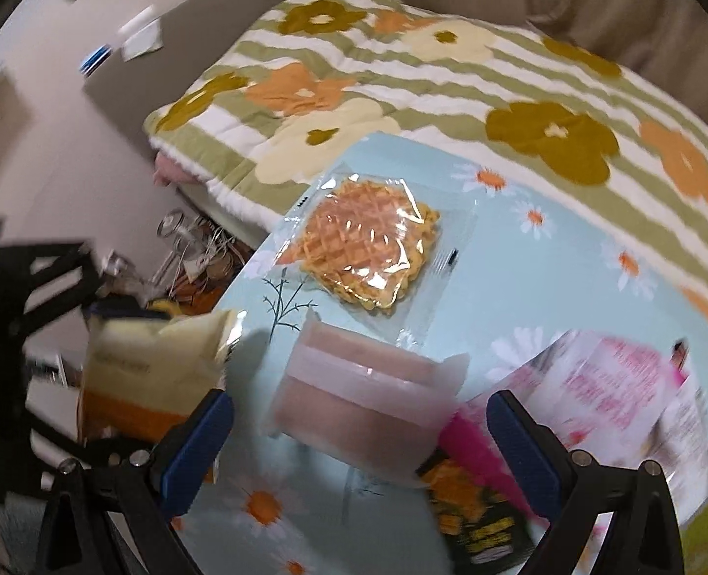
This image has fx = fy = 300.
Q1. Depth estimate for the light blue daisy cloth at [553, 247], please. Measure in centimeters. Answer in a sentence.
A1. The camera sees the light blue daisy cloth at [553, 247] at a depth of 17.3 cm.

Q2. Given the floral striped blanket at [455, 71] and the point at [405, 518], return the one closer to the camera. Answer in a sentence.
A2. Of the floral striped blanket at [455, 71] and the point at [405, 518], the camera is closer to the point at [405, 518].

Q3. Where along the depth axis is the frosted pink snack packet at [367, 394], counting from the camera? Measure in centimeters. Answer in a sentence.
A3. The camera sees the frosted pink snack packet at [367, 394] at a depth of 13.5 cm.

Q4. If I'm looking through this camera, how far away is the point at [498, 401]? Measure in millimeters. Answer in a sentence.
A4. The distance between the lens and the point at [498, 401] is 94 mm.

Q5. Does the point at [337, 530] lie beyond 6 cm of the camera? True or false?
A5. True.

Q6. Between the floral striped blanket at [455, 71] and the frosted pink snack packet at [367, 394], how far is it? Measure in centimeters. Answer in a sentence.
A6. The frosted pink snack packet at [367, 394] and the floral striped blanket at [455, 71] are 74.8 cm apart.

